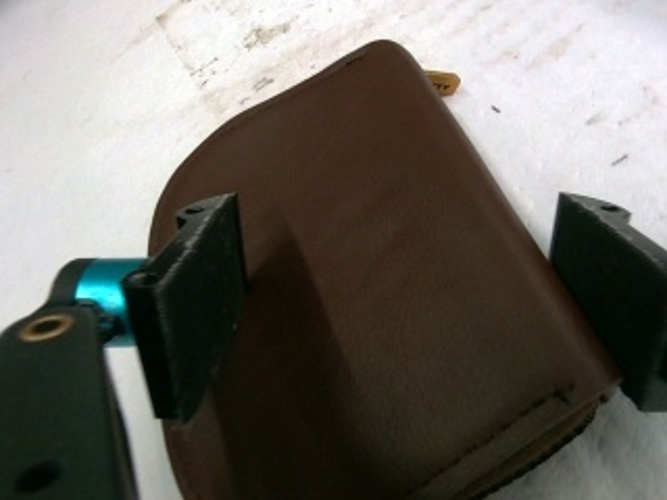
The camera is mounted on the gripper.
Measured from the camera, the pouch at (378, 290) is 9.9 cm away.
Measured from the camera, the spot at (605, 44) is 12.5 cm away.
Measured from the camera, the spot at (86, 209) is 17.9 cm away.
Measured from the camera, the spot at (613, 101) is 11.6 cm away.
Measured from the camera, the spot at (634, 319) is 6.8 cm away.
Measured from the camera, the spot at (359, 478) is 8.4 cm away.
